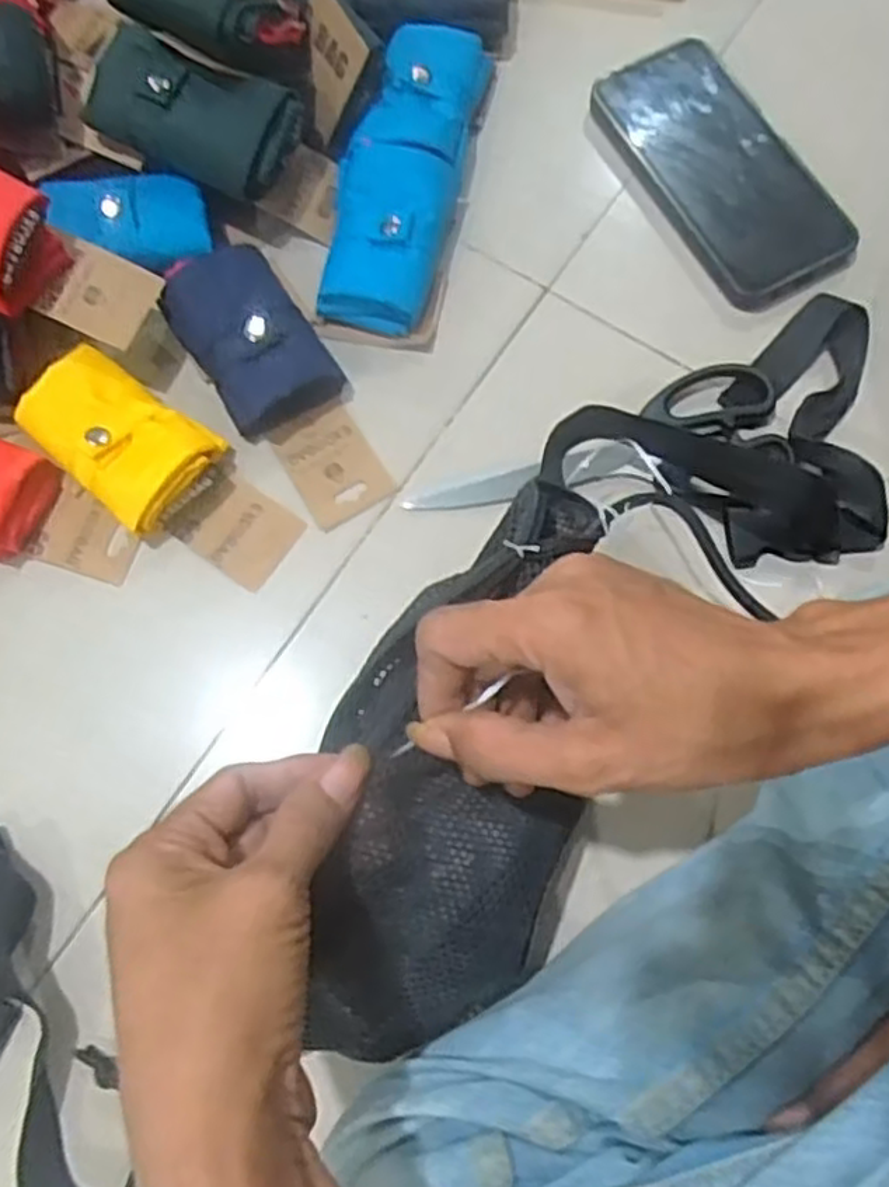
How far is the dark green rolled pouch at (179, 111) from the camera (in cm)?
44.9
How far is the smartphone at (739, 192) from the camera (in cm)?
47.9
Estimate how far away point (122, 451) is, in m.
0.421
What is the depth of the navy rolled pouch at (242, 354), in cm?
45.4
